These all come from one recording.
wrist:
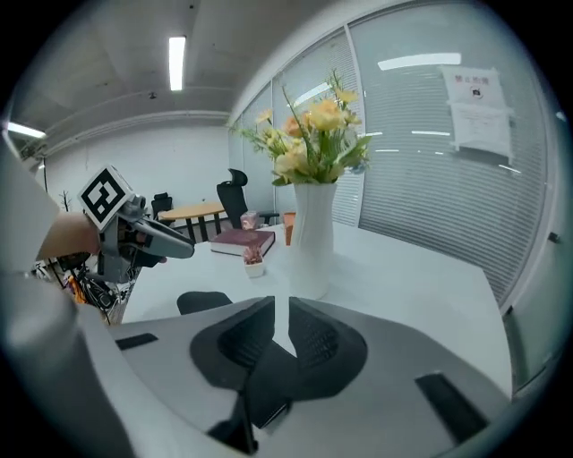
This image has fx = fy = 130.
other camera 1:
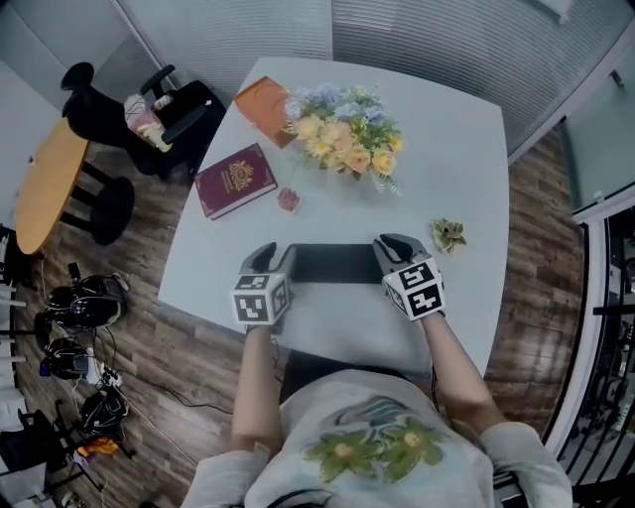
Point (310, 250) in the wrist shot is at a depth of 23.7 cm.
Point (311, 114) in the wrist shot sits 11.0 cm from the camera.
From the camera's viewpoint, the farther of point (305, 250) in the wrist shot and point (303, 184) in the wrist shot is point (305, 250) in the wrist shot.
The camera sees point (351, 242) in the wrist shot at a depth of 54.7 cm.
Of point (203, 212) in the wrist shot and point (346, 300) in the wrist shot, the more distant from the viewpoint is point (203, 212) in the wrist shot.
